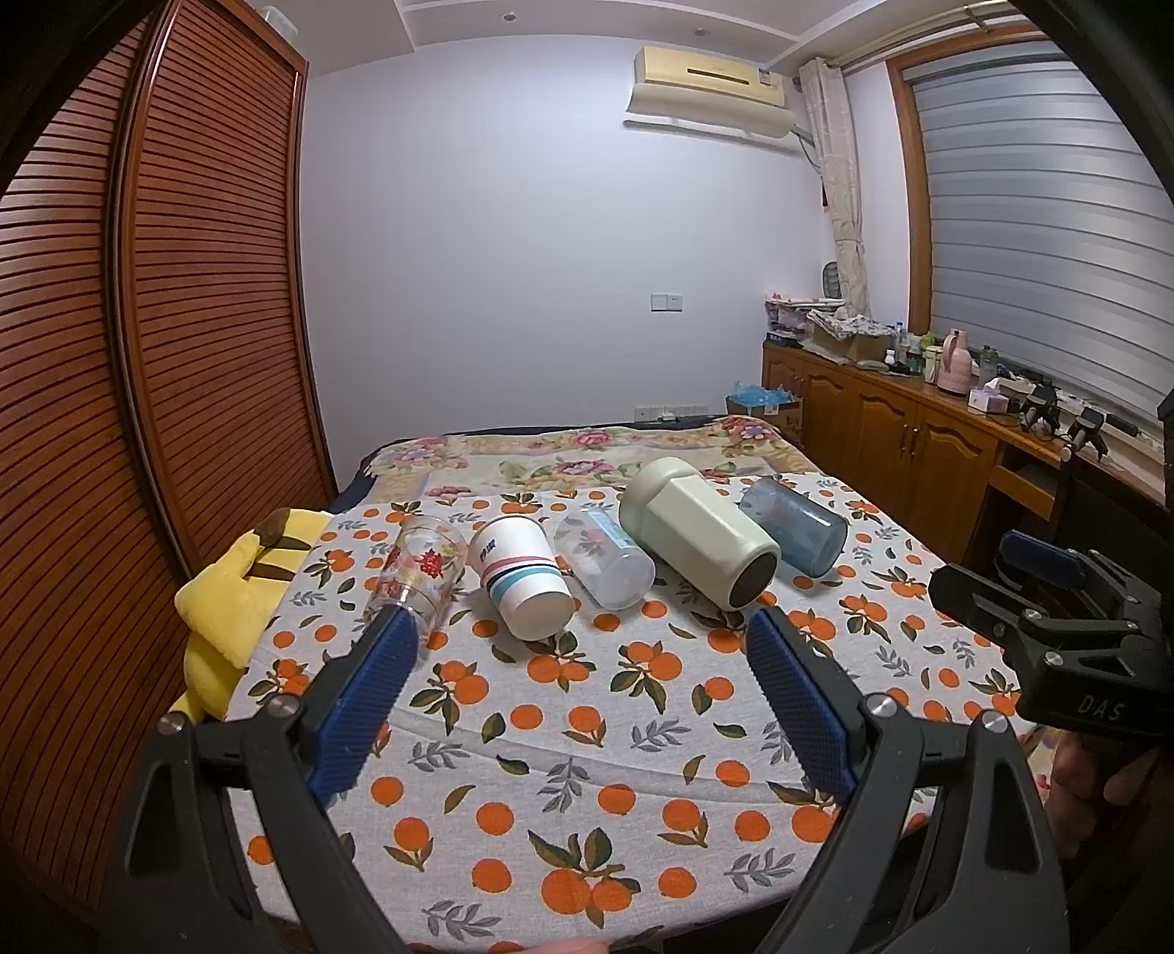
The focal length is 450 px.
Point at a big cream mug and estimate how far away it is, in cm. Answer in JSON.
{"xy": [698, 540], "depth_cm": 34.0}
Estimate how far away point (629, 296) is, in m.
2.131
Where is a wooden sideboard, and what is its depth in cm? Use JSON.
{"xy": [918, 441], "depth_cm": 128.5}
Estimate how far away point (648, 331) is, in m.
2.224
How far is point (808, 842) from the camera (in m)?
0.163
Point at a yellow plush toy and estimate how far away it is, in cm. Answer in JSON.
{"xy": [235, 588], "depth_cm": 45.1}
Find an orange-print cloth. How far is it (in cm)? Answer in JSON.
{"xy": [588, 734], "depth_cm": 24.7}
